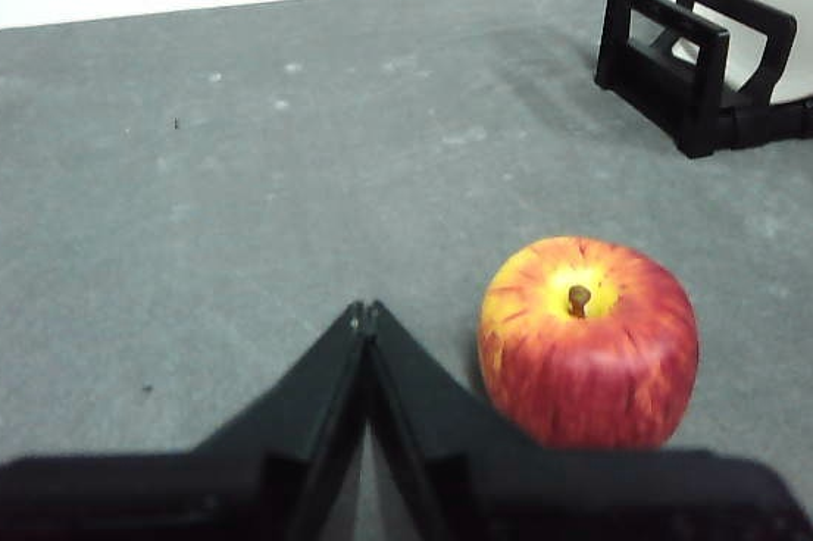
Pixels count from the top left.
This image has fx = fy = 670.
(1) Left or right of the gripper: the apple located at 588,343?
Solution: right
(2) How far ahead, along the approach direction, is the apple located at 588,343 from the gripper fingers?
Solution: 2.4 inches
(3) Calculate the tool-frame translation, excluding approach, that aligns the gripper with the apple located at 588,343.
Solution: right by 2.7 inches, then down by 1.7 inches
